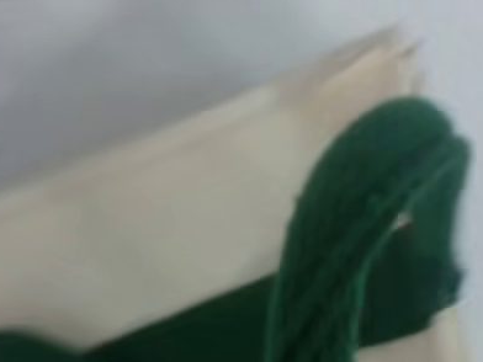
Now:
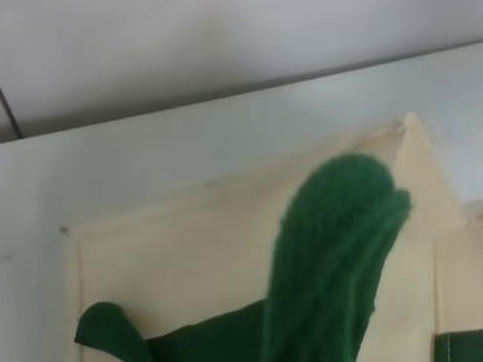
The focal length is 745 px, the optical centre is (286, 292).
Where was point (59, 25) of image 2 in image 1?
out of view
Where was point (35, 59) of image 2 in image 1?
out of view
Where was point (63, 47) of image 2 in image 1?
out of view
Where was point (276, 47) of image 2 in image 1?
out of view
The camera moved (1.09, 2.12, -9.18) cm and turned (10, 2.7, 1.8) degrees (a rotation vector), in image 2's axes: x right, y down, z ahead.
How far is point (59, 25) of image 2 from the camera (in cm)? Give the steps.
Same point in image 1: out of view, so can't triangulate
Depth by eye ≈ 44.5 cm
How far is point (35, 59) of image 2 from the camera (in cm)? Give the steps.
Same point in image 1: out of view, so can't triangulate
Depth by eye ≈ 46.7 cm
